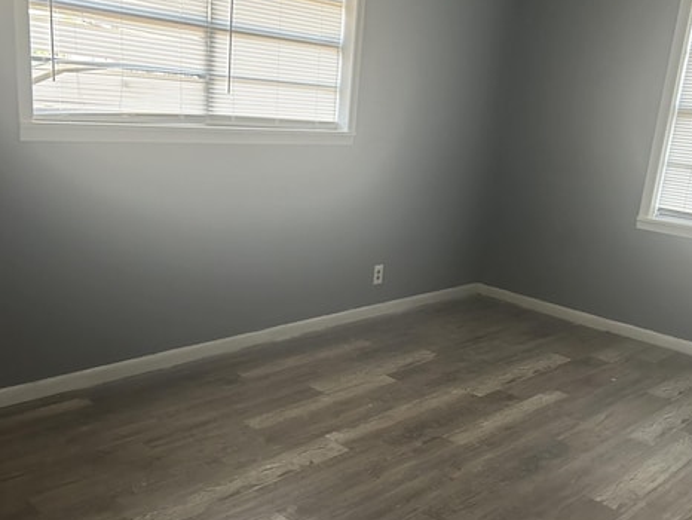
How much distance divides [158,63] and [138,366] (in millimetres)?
1422

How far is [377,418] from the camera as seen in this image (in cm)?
311

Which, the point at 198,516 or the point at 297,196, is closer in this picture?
the point at 198,516

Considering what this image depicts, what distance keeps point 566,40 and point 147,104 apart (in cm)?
286

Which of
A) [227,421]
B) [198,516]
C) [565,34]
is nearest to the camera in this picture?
[198,516]

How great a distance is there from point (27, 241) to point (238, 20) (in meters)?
1.46

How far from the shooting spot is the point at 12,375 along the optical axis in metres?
2.95

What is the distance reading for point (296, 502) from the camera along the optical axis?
2.42 m

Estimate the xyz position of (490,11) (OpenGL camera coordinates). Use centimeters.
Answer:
(96, 164, -475)

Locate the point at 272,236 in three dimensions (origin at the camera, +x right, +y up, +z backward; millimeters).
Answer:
(-401, 124, -3842)

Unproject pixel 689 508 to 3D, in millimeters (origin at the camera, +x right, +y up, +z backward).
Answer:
(1274, -922, -2596)

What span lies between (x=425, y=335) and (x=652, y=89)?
2.02 m

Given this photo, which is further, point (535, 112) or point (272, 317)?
point (535, 112)

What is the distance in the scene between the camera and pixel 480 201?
515 centimetres

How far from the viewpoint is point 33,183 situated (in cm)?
287

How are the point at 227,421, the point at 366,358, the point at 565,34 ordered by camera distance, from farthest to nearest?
the point at 565,34 > the point at 366,358 > the point at 227,421

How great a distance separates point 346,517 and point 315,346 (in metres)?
1.63

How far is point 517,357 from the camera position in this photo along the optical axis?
13.2 feet

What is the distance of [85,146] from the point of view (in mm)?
2996

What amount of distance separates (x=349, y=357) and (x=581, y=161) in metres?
2.12

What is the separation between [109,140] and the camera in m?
3.07

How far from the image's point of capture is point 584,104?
465cm

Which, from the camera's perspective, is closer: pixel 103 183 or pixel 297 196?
pixel 103 183
